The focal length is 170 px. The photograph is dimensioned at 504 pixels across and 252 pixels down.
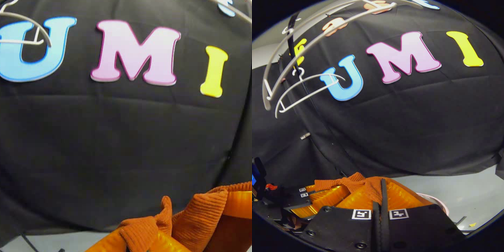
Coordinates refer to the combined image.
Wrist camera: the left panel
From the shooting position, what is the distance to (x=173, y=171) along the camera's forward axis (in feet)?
2.657

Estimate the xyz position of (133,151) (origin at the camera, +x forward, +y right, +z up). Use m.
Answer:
(0.708, 0.030, -0.120)

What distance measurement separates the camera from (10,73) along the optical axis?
0.518m

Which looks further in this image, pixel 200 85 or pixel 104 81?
pixel 200 85

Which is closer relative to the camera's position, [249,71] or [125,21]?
[125,21]

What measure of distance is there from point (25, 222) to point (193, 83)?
1.199m

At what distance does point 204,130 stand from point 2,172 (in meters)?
0.986

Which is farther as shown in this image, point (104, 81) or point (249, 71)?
point (249, 71)

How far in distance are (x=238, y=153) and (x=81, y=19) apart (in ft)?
3.860

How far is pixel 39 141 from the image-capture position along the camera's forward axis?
1.943ft

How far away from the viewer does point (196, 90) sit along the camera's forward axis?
732mm

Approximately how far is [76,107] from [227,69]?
78.8cm

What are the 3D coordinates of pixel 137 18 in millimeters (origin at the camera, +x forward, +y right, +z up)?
(574, 38, 510)

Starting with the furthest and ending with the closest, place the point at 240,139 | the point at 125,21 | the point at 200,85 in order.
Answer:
the point at 240,139 → the point at 200,85 → the point at 125,21

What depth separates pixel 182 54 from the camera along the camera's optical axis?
67.4 cm

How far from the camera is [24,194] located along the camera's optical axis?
631mm

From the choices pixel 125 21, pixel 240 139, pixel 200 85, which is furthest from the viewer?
pixel 240 139

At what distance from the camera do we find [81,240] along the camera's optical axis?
80.6cm

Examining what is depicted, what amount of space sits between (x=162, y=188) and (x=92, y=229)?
513 mm

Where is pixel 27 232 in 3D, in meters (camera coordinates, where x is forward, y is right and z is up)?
(0.723, -0.632, -0.710)

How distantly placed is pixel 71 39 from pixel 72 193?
0.724m

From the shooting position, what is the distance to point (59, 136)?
606 mm

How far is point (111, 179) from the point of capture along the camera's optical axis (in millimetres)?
715
